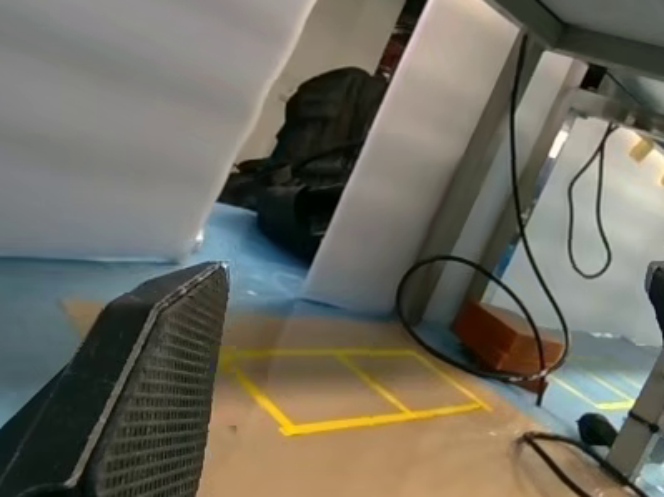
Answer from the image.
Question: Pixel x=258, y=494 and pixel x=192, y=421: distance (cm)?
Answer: 35.8

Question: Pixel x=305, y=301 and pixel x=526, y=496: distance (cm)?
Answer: 35.4

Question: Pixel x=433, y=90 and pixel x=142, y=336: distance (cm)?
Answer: 74.6

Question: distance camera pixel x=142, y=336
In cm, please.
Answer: 7.5

